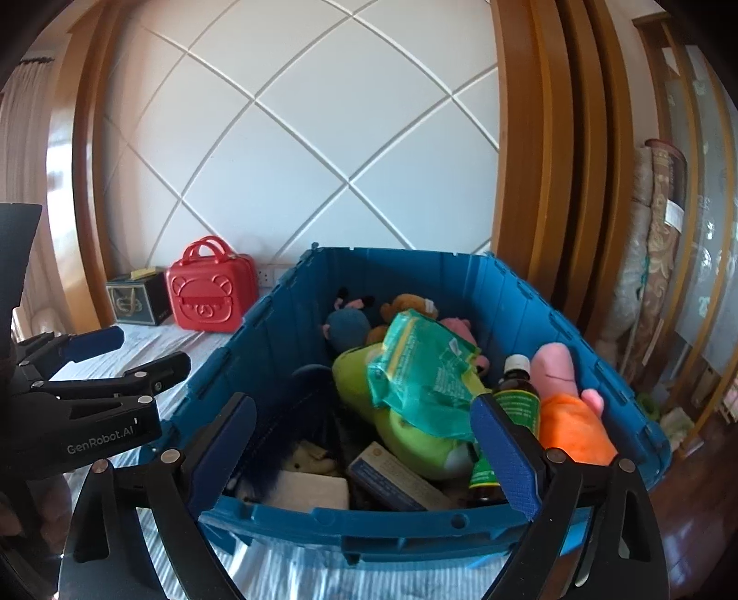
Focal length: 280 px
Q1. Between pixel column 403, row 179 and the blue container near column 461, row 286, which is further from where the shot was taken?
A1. Pixel column 403, row 179.

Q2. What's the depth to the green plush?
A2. 21.3 cm.

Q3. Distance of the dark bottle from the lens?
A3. 19.7 cm.

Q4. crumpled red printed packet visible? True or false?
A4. False.

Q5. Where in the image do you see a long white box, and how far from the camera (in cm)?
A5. column 392, row 480, 22.4 cm

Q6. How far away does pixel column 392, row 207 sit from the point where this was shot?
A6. 77.5 cm.

